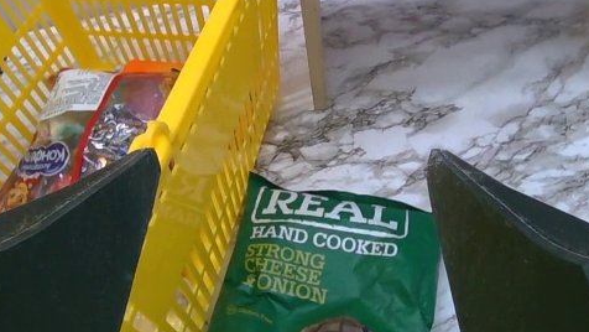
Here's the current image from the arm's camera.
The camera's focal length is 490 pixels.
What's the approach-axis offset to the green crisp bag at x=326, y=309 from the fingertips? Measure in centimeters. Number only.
3.4
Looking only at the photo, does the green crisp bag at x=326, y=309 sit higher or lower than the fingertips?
lower
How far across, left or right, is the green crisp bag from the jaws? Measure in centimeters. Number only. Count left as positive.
-1.8
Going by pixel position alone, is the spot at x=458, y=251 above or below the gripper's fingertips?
below
